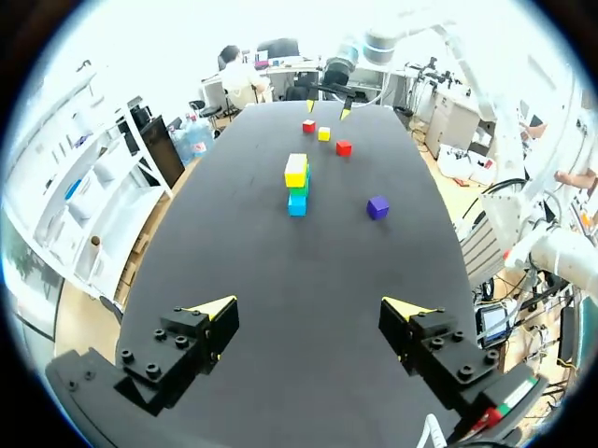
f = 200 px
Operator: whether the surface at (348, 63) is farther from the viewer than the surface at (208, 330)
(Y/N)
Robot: Y
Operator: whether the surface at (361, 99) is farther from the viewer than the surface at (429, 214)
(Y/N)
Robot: Y
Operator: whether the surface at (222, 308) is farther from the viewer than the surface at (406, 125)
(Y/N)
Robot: N
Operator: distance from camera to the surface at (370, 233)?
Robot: 0.349m
